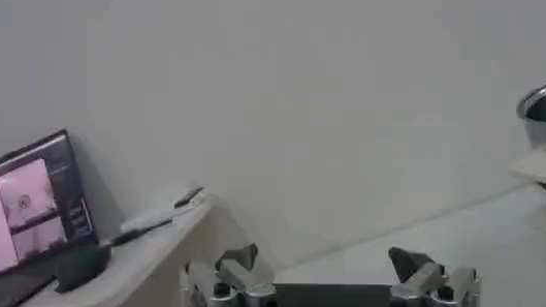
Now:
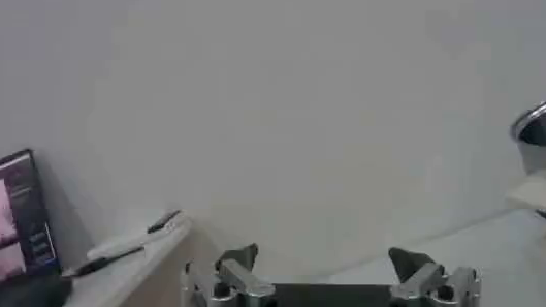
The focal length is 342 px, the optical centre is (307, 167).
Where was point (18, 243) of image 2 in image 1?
[58, 216]
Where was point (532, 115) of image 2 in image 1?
[540, 93]
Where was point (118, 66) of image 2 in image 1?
[143, 50]
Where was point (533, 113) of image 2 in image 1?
[541, 91]
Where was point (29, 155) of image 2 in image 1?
[65, 136]
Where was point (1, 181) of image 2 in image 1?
[41, 160]
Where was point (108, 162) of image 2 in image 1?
[137, 142]
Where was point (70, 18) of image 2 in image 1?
[98, 4]
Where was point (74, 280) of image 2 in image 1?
[112, 248]
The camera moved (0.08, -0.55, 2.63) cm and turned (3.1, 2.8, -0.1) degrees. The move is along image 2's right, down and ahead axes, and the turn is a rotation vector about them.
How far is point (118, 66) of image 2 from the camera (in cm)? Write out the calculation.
Match in image 1: (143, 50)
Lens distortion: small
Without the rotation = (143, 50) rotated by (-3.1, -2.8, 0.1) degrees = (125, 67)
Shift in x = 125 - 118 = 7 px, too small to triangulate
Depth by eye ≈ 62.0 cm
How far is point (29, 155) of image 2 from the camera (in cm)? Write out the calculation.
Match in image 1: (65, 136)
Lens distortion: small
Without the rotation = (65, 136) rotated by (-3.1, -2.8, 0.1) degrees = (40, 153)
Shift in x = 40 - 29 = 11 px
Pixels from centre = 40 - 307 = -267 px
Depth = (focal length * move right - pixels from centre * move ahead) / shift = (342 * 0.08 - (-267) * 2.63) / 11 = (27.36 - (-702.21)) / 11 = 729.57 / 11 = 66.3 cm
